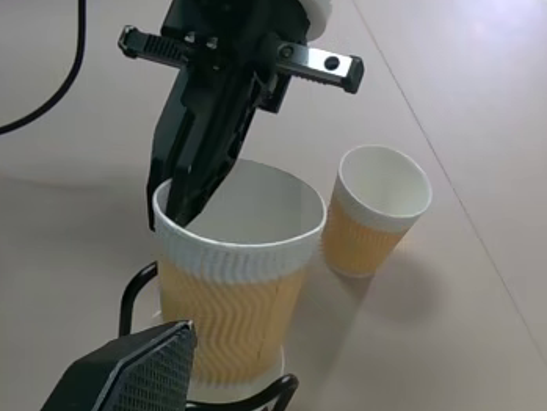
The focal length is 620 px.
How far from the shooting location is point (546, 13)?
0.928 m

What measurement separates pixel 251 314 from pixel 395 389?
0.698 feet

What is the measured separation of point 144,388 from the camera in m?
0.082

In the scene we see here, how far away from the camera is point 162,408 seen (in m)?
0.089

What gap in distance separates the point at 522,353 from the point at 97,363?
0.462 meters

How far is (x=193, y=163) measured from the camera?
0.263m

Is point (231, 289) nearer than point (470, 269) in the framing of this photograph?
Yes

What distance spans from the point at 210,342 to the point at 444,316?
10.75 inches

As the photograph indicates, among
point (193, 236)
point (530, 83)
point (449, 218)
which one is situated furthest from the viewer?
point (530, 83)

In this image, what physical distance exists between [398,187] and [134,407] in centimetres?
41.4

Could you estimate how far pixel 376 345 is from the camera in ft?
1.467

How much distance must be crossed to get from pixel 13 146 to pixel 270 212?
0.285 m

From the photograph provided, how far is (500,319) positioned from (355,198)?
176 mm

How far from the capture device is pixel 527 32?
87.1 cm

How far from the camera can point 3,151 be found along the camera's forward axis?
0.481m

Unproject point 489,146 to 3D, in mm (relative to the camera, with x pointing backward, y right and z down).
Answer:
(-648, 229, -62)

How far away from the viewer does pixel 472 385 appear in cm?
44.3

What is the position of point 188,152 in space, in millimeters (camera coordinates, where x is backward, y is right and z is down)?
(-264, -34, -21)

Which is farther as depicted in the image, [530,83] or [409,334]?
[530,83]

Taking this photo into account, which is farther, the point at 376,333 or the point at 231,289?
the point at 376,333

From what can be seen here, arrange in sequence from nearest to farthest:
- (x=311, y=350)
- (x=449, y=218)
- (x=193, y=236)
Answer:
(x=193, y=236) < (x=311, y=350) < (x=449, y=218)

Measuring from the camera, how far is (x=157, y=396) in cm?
8.7

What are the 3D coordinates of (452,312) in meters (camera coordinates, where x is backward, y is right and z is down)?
(-0.486, 0.144, 0.087)
